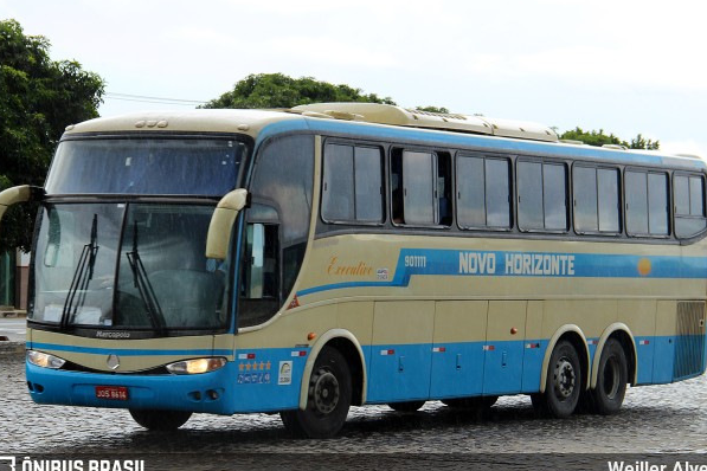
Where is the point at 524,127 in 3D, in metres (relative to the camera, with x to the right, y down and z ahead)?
(2.15, -1.37, 21.03)

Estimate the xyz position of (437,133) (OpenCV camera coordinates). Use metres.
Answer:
(0.96, -1.16, 18.93)

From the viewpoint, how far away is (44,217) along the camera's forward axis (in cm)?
1629

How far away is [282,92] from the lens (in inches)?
2960

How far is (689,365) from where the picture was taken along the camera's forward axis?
2362cm

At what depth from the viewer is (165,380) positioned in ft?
50.0

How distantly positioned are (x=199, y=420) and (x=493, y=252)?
12.9 feet

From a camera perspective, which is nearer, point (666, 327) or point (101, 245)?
point (101, 245)

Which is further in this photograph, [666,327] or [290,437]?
[666,327]

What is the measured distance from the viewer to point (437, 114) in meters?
19.6

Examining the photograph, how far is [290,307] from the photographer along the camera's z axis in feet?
53.5

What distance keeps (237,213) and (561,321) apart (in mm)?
6909

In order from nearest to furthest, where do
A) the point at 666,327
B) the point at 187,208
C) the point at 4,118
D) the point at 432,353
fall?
the point at 187,208 → the point at 432,353 → the point at 666,327 → the point at 4,118

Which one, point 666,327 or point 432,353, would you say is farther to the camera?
point 666,327

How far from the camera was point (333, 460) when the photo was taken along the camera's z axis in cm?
1474

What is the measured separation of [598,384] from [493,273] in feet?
9.91

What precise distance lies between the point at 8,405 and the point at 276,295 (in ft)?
20.3

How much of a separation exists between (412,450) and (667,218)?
27.5ft

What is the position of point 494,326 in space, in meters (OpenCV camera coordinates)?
(1.66, 1.07, 19.66)

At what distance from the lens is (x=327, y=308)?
16.8m

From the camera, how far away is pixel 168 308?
50.6ft

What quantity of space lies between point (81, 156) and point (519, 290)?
6101mm

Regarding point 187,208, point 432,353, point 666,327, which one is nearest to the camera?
point 187,208
